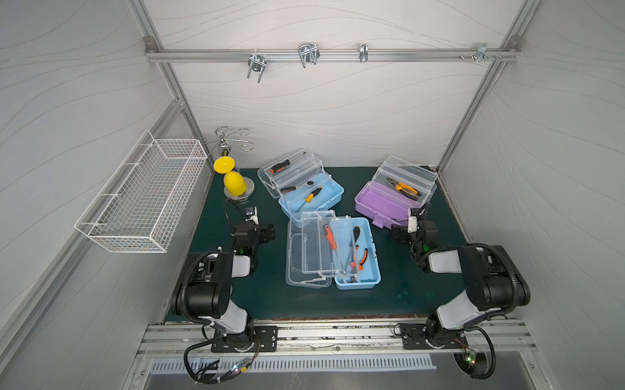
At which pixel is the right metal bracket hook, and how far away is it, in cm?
(482, 52), 78.5 cm
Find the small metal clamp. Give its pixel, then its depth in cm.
(363, 55), 79.7 cm
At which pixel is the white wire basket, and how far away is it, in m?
(147, 204), 0.700 m
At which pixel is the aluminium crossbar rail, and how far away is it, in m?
(152, 54), 0.778 m
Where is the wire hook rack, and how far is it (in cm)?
(222, 141), 91.7 cm
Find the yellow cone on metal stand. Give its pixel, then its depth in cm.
(237, 188), 97.1 cm
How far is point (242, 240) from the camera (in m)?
0.726
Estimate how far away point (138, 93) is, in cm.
74.3
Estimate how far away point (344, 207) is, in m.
1.084
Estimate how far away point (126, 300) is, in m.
0.682
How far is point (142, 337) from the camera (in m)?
0.746
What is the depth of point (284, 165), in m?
1.054
